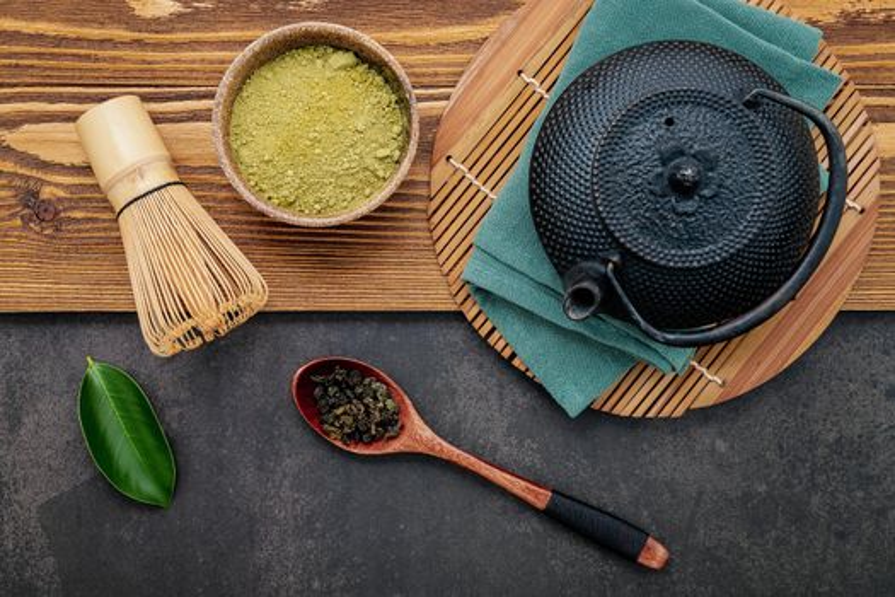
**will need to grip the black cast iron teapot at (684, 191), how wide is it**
14 cm

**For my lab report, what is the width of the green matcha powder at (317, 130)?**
9 cm

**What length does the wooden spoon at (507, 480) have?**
21 cm

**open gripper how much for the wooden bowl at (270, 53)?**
10 cm

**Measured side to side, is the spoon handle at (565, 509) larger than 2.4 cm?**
No

